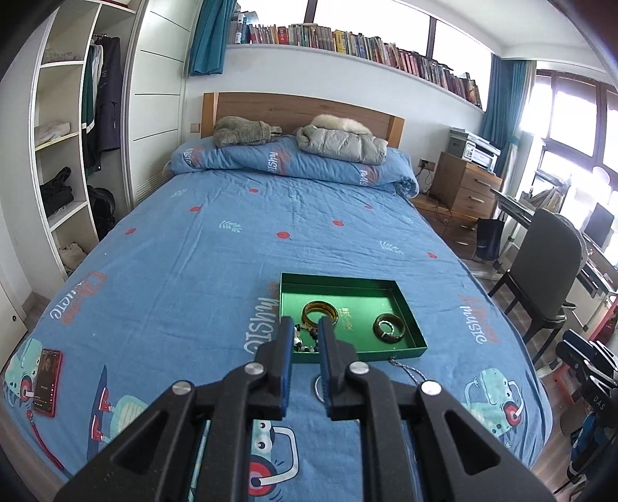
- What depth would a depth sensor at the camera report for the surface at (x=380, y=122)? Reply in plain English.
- The surface at (x=380, y=122) has a depth from the camera of 155cm.
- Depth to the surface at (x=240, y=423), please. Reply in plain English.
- In this image, the depth of the surface at (x=240, y=423) is roughly 5cm.
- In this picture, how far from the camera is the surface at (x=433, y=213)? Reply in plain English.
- The depth at the surface at (x=433, y=213) is 160cm.
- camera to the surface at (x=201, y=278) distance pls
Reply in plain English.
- From the lens, the surface at (x=201, y=278) is about 54cm away.
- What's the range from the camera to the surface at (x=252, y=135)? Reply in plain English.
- The surface at (x=252, y=135) sits 123cm from the camera.
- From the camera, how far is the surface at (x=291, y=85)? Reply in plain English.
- The estimated depth of the surface at (x=291, y=85) from the camera is 142cm.
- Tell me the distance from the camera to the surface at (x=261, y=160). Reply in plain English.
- The depth of the surface at (x=261, y=160) is 125cm.
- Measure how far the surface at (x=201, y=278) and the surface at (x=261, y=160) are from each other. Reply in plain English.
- A straight line from the surface at (x=201, y=278) to the surface at (x=261, y=160) would be 95cm long.
